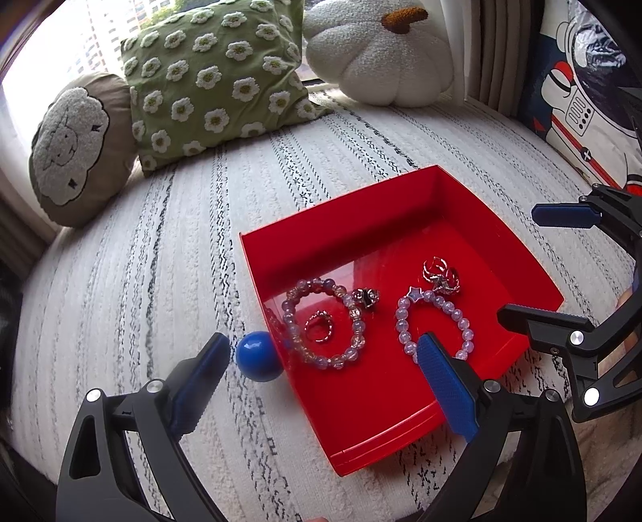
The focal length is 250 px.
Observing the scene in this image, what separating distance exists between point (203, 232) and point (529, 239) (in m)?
0.396

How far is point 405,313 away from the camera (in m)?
0.181

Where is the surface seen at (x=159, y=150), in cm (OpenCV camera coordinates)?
(-30.2, -21.9, 35.5)

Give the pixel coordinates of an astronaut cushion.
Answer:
(582,105)

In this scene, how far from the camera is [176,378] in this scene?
7.2cm

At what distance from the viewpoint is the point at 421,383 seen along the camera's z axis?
6.13 inches

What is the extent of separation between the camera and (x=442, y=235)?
22.6 centimetres

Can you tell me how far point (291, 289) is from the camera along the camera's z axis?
213 millimetres

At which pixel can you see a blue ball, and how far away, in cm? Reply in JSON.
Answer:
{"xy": [259, 355], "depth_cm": 13.8}

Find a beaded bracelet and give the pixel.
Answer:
(299, 345)

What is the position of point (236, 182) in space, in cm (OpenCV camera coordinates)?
(-11.7, -11.9, 32.2)

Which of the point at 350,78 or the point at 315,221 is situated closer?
the point at 315,221

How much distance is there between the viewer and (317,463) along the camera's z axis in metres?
0.134

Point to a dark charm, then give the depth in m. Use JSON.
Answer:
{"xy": [367, 297], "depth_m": 0.191}

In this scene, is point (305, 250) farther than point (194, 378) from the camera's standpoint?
Yes

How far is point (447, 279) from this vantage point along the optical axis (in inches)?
7.44

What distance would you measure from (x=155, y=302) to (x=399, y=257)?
0.257 metres

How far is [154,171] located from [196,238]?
292 mm

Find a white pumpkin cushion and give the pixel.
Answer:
(377, 52)

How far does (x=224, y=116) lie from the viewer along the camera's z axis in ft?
1.135

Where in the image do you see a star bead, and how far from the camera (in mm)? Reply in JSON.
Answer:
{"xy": [415, 295], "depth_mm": 189}

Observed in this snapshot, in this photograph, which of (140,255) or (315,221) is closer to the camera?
(315,221)

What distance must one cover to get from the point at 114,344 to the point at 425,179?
15.18 inches
